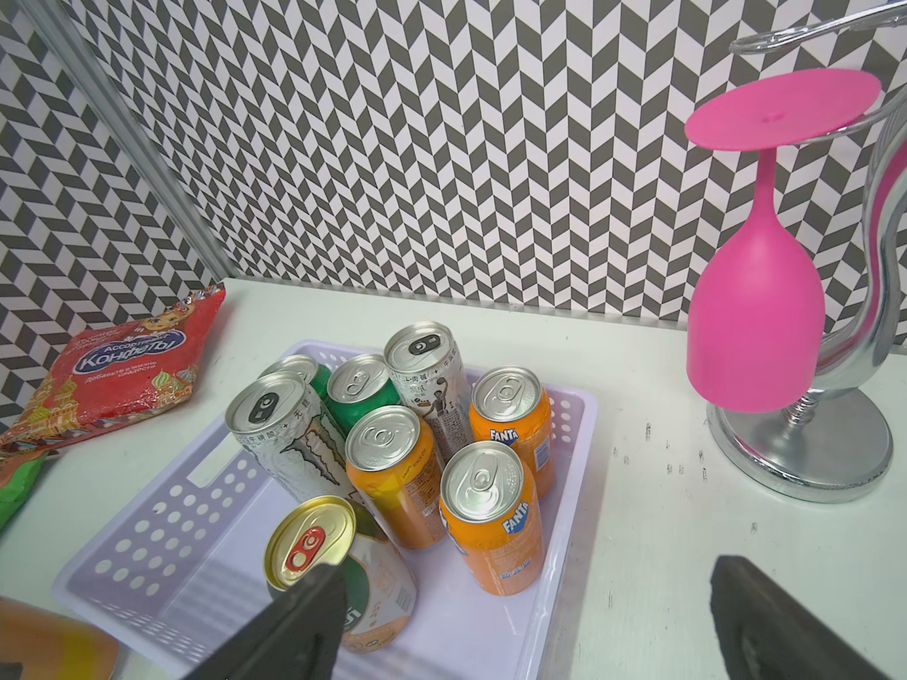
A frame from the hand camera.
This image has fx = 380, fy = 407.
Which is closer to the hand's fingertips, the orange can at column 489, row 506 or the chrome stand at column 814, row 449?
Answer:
Pretty sure it's the orange can.
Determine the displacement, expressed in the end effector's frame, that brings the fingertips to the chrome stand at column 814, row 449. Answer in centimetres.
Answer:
You'd move 26.8 centimeters to the right, 13.0 centimeters down and 20.5 centimeters forward.
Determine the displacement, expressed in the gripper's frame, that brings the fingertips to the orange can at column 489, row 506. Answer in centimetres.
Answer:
The TCP reaches the orange can at column 489, row 506 after a tool-frame translation of 1.1 centimeters to the left, 9.3 centimeters down and 10.8 centimeters forward.
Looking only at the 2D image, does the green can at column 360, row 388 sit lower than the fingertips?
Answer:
No.
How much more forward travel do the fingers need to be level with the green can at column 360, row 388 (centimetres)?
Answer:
20.4 centimeters more.
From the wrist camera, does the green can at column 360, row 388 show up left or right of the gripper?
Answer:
Confirmed: left.
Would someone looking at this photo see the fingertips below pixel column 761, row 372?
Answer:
Yes.
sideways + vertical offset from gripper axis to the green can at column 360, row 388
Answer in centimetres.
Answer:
The in-plane displacement from the gripper axis to the green can at column 360, row 388 amounts to 12.1 centimeters to the left and 7.4 centimeters down.
